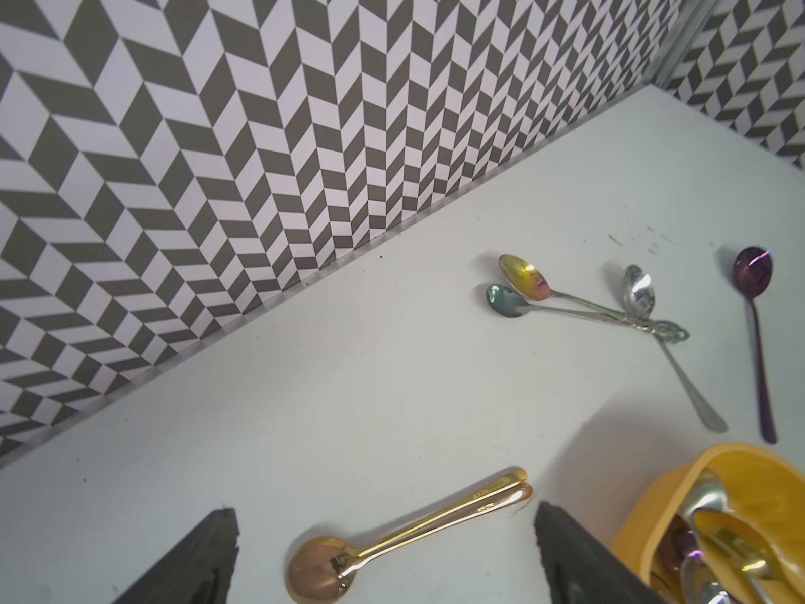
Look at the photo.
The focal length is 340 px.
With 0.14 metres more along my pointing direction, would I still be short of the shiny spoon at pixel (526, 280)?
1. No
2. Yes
2
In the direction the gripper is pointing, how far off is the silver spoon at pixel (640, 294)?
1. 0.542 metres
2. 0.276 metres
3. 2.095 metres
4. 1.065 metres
2
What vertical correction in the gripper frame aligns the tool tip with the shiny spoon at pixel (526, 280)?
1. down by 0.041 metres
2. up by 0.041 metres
1
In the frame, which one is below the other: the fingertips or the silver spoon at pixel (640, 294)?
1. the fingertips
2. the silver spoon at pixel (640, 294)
1
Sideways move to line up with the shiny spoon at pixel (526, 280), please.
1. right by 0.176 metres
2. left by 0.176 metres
1
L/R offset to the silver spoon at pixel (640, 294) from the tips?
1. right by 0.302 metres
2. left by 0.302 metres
1
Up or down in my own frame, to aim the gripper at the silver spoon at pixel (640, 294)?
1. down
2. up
1
